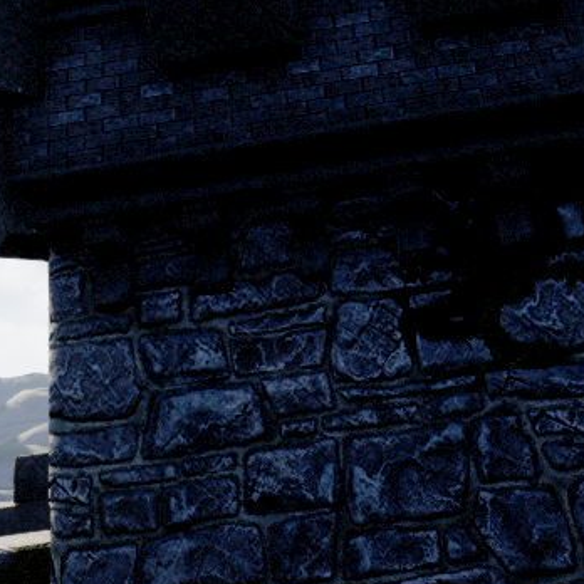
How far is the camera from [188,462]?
17.6 ft

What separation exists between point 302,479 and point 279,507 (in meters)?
0.32

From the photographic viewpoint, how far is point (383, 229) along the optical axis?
17.4 ft

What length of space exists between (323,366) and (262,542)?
1644 mm

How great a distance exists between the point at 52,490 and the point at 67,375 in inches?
43.1

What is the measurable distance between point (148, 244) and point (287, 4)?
2758 millimetres

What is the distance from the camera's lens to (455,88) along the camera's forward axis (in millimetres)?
4884

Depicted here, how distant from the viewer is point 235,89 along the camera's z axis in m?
5.34

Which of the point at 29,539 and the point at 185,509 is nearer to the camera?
the point at 185,509

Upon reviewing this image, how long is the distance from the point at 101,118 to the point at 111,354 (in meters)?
2.36

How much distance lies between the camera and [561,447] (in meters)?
4.67

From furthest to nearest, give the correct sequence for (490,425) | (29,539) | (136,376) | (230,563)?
(29,539)
(136,376)
(230,563)
(490,425)

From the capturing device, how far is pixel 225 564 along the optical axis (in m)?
5.16

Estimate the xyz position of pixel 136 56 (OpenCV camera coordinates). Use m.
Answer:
(-1.55, -2.43, 5.63)

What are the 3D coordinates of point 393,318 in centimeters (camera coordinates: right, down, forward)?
(101, 24, 516)

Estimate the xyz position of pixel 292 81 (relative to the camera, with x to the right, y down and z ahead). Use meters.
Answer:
(0.03, -2.09, 5.24)

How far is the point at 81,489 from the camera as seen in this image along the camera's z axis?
555cm

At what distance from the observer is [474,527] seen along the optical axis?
4.74 metres

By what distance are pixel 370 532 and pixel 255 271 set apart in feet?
8.75

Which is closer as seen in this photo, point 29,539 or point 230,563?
point 230,563

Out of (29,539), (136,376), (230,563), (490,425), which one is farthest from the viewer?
(29,539)

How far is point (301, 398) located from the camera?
206 inches
